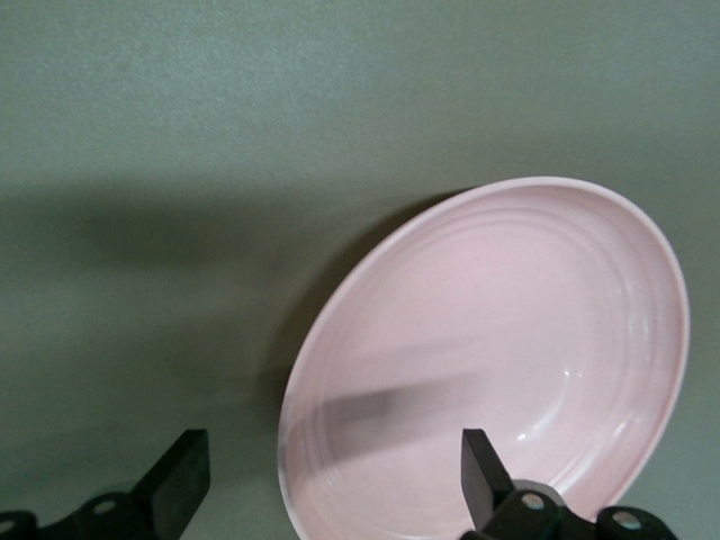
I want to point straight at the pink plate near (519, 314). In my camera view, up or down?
up
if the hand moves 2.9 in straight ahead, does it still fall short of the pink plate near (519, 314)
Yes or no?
No.
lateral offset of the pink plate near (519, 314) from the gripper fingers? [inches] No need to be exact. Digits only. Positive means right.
3
